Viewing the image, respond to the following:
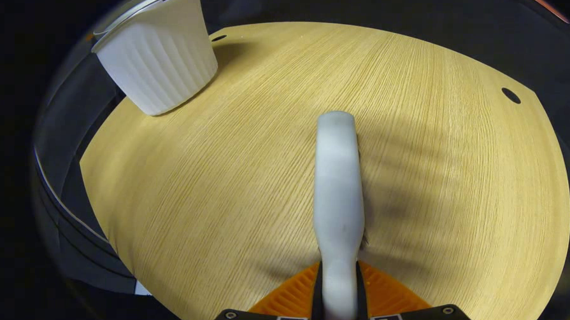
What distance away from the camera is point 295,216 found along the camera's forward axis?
0.166 meters

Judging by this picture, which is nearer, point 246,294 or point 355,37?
point 246,294

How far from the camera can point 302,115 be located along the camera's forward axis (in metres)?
0.225

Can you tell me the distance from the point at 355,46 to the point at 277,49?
0.490ft

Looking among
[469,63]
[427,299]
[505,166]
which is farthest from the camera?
[469,63]

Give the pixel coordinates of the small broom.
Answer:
[340, 196]

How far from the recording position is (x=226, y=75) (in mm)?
320

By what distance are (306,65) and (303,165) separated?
0.672ft

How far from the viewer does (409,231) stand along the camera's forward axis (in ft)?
0.450

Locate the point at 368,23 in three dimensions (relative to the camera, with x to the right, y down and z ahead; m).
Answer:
(0.168, -0.380, 0.355)

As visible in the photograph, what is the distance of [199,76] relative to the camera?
288mm

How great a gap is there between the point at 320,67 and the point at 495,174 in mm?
295

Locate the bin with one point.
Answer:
[158,63]

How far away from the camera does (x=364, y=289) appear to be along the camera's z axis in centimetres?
8.8

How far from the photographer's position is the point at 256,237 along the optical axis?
0.164 meters

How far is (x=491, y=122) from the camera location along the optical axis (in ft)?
0.559

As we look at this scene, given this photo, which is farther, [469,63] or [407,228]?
[469,63]

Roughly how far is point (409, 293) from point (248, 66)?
39.5 cm

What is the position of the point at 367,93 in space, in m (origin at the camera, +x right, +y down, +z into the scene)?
(0.098, -0.097, 0.229)
